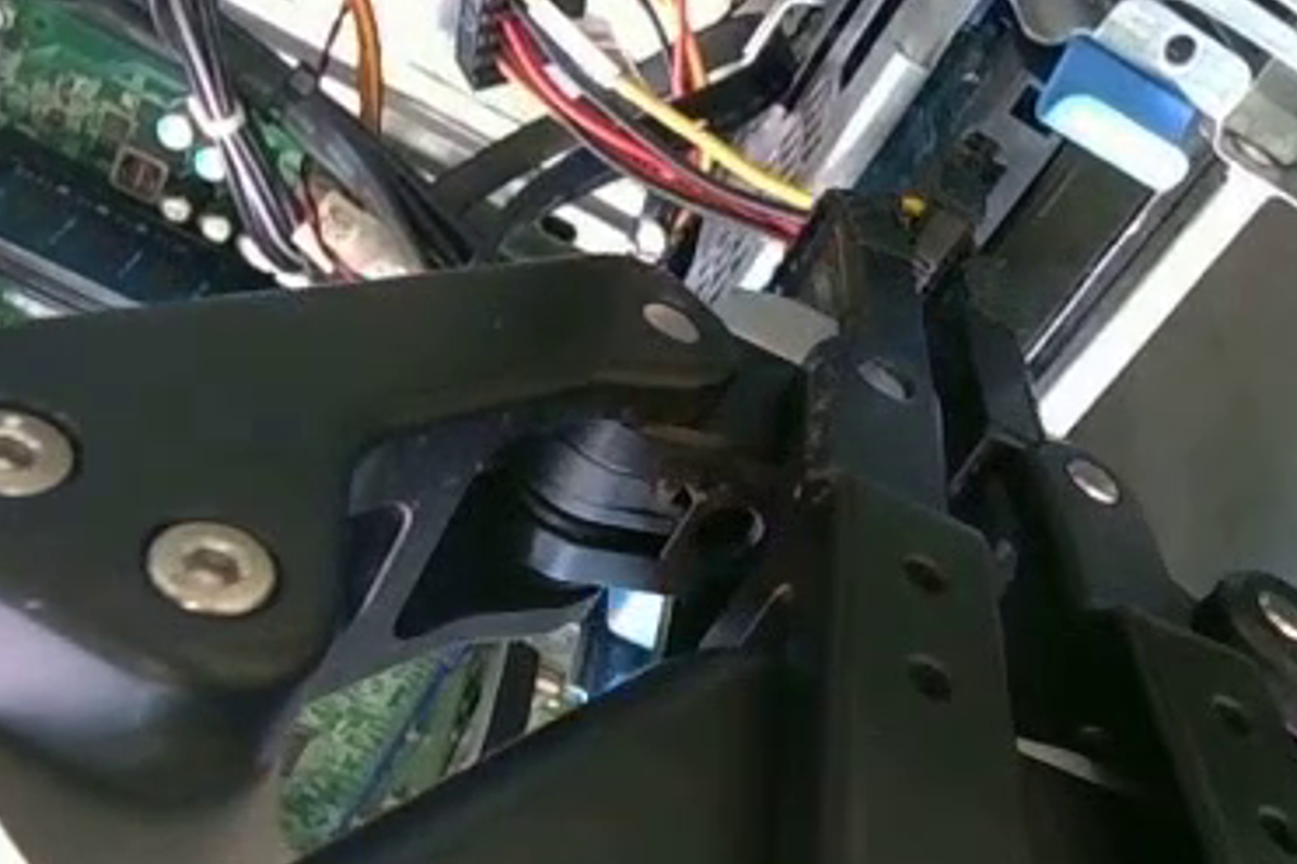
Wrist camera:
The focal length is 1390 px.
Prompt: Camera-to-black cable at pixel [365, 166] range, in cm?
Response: 25.4 centimeters

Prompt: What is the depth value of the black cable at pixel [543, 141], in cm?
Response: 27.5 centimeters

